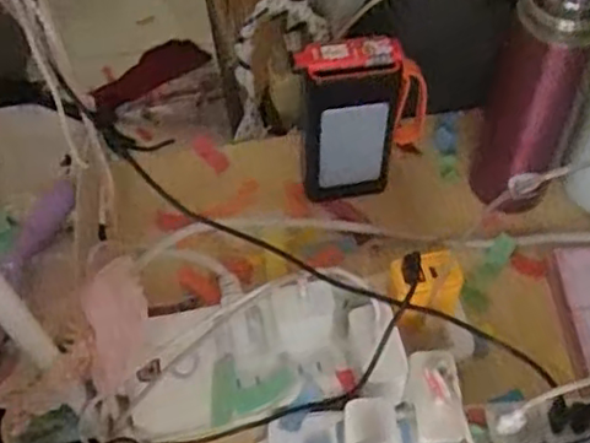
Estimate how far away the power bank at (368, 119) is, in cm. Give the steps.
Endpoints: (360, 36), (360, 196)
Real size ≈ 12.4 cm
Apparent size = 196 - 36 = 160 px
Focal length ≈ 770 px
Depth = focal length · real size / apparent size = 770 · 12.4 / 160 = 59.7 cm
